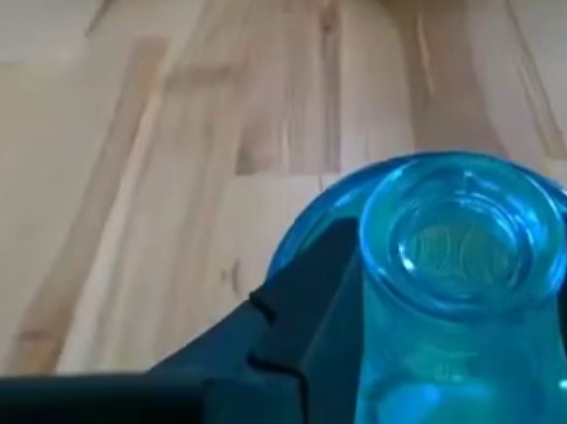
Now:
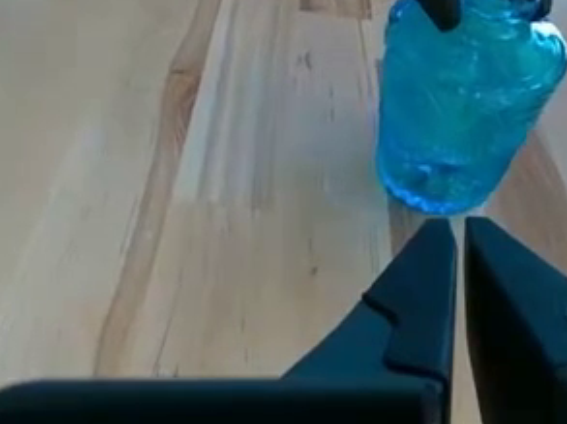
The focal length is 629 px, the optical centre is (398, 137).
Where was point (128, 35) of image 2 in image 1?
out of view
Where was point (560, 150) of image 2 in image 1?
out of view
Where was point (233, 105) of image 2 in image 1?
hidden
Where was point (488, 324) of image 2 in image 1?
on the gripper
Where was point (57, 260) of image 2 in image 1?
out of view
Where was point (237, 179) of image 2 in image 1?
out of view
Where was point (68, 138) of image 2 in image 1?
out of view
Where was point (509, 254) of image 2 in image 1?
on the gripper
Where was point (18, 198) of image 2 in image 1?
out of view
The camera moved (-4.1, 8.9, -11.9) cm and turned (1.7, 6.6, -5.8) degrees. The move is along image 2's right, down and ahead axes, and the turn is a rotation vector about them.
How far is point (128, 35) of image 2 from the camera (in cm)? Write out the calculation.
Same point in image 1: out of view, so can't triangulate
Depth by eye ≈ 31.7 cm
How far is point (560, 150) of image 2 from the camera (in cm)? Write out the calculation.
Same point in image 1: out of view, so can't triangulate
Depth by eye ≈ 32.2 cm
